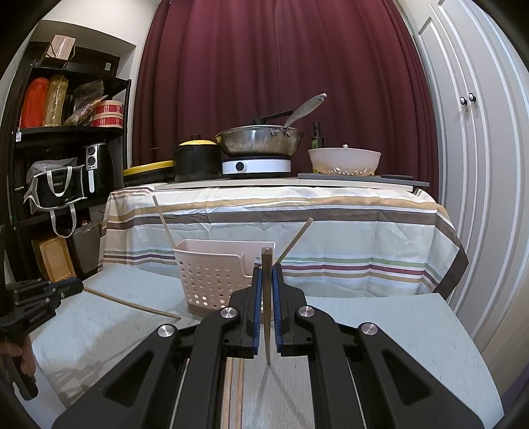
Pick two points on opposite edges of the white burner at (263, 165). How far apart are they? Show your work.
Physical size ≈ 24.0 cm
Opposite edges: (222, 167), (290, 164)
Apparent size = √((290 - 222)² + (167 - 164)²) = 68 px
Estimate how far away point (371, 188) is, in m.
0.473
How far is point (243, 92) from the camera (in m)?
0.943
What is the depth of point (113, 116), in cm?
79.5
